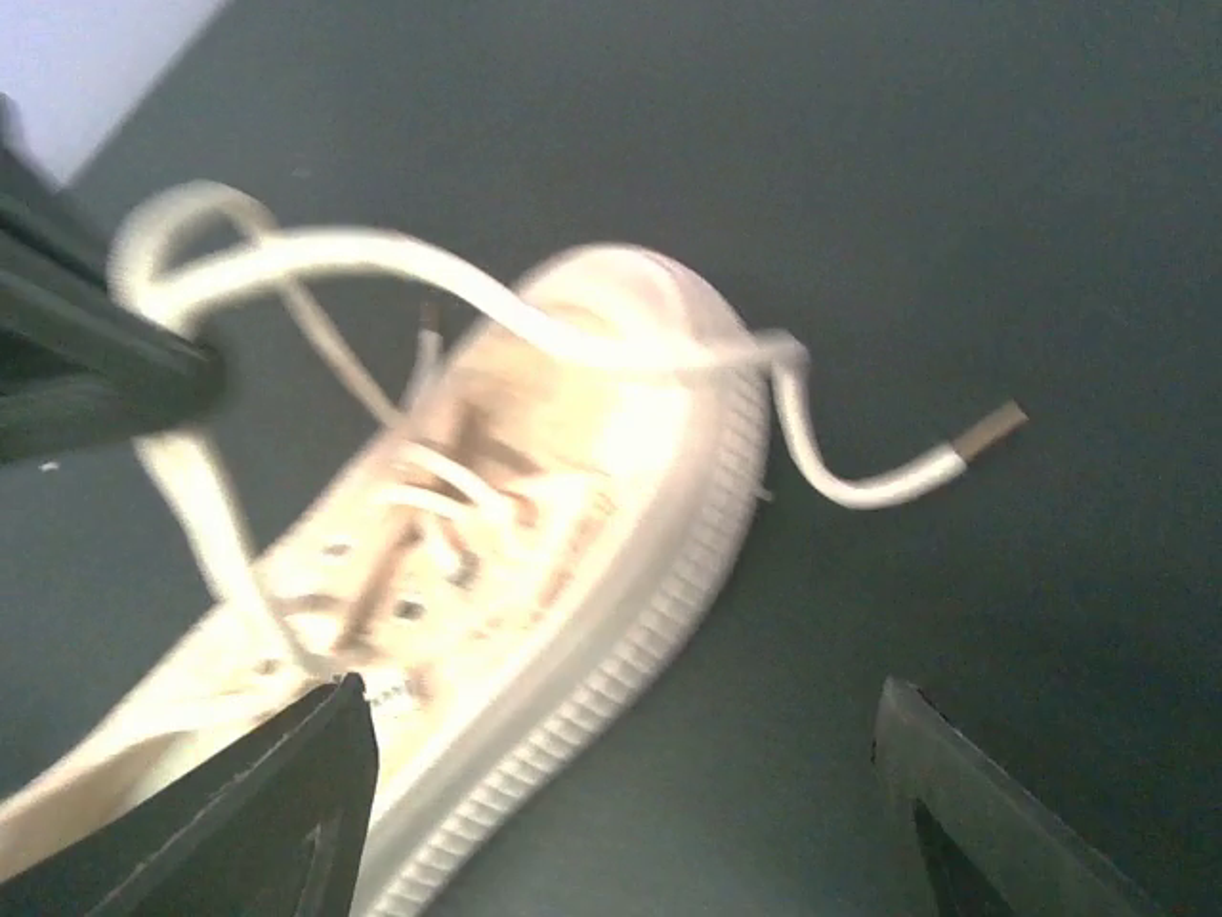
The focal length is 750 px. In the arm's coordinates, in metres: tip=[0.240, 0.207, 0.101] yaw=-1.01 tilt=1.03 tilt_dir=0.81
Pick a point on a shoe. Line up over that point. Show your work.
Shoe: at (524, 545)
Spot straight below the gripper: (784, 797)
Error right in the image ≈ -0.045 m
Error up in the image ≈ 0.052 m
Image right, in the arm's axes = (cos(yaw), sin(yaw)) = (cos(-1.01), sin(-1.01)) = (0.532, -0.847)
Image up, in the arm's axes = (-sin(yaw), cos(yaw)) = (0.847, 0.532)
Move = error right × image right + error up × image up = -0.045 × (0.532, -0.847) + 0.052 × (0.847, 0.532) = (0.020, 0.066) m
Goal = tip + move = (0.240, 0.207) + (0.020, 0.066) = (0.260, 0.273) m
Distance to move = √(0.020² + 0.066²) = 0.069 m
Lined up to begin with (within 0.02 m)? 0.069 ≥ 0.02, so no
